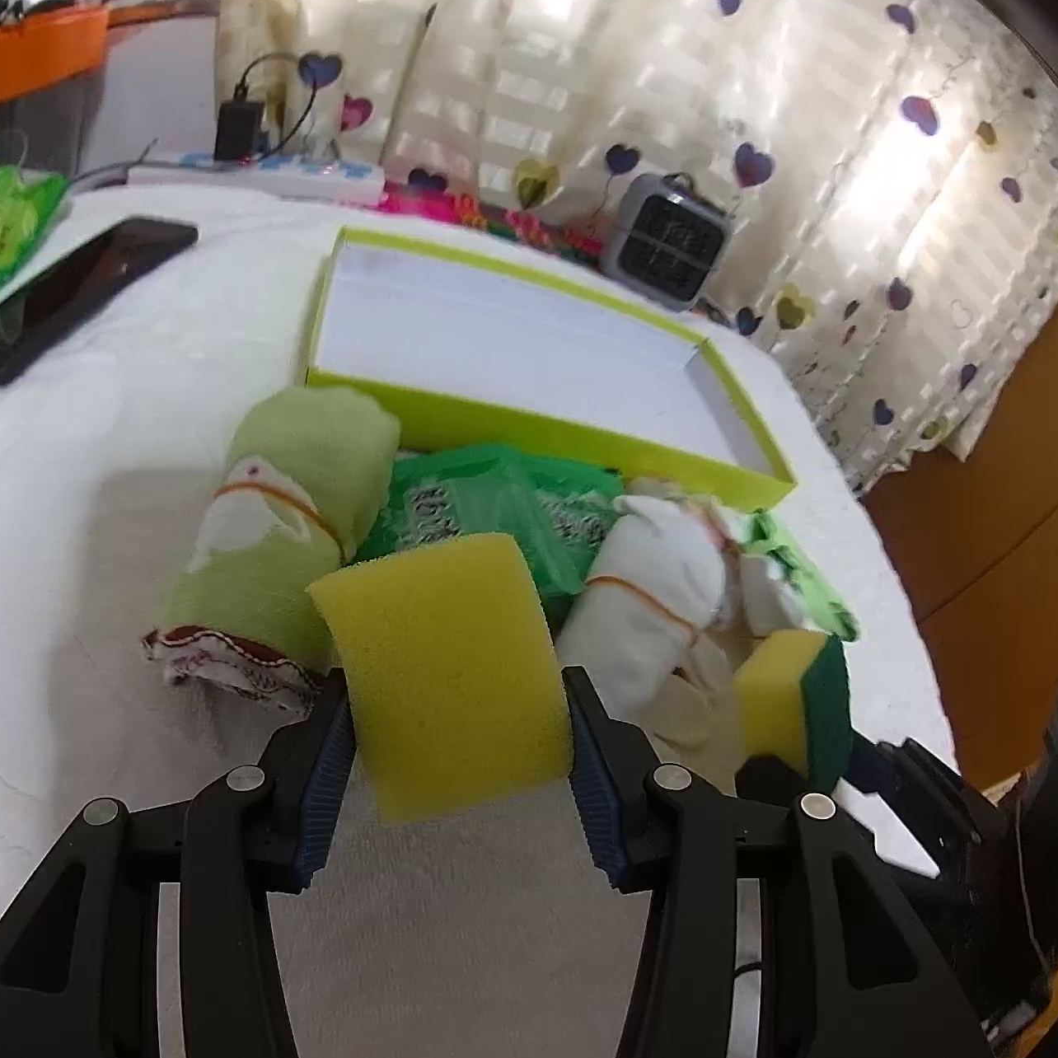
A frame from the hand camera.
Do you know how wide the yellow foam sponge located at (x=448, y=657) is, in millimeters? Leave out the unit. 45
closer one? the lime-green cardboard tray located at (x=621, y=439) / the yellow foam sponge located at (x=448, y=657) yellow foam sponge
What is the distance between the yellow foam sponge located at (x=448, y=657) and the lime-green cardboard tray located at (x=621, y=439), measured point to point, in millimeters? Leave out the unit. 148
